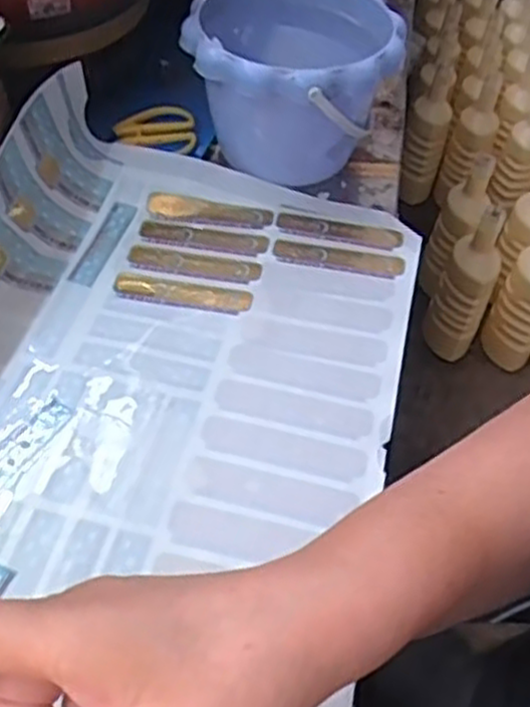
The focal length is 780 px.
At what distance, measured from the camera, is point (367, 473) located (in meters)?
0.442

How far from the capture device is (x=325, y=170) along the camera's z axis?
0.591 m

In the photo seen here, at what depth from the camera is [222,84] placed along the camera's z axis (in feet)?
1.764

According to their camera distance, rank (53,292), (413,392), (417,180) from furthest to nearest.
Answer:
(417,180) > (413,392) > (53,292)

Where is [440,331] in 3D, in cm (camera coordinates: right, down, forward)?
(27.4, -3.4, 121.5)

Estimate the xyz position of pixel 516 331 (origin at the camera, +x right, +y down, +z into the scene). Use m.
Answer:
(0.388, -0.033, 1.196)

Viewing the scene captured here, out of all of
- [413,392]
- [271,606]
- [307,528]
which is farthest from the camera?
[413,392]

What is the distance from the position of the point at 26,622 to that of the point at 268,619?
2.92 inches

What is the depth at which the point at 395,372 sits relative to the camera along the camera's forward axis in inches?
19.38

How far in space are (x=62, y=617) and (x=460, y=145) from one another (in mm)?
1333

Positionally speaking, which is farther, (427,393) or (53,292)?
(427,393)

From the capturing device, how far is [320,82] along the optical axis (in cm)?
50.1

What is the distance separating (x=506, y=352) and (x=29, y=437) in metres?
0.944

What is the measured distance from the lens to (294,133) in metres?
0.549

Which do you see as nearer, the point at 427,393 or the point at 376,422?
the point at 376,422

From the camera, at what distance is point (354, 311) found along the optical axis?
0.523 m

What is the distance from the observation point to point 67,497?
16.54 inches

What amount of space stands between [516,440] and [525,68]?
153.7 centimetres

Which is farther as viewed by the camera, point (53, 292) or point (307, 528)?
point (53, 292)

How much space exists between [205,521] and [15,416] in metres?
0.130

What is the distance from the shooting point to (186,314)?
51.3 centimetres

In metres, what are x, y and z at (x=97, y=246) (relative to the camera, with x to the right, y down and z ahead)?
(-0.119, -0.076, 0.550)

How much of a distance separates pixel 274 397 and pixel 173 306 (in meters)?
0.099
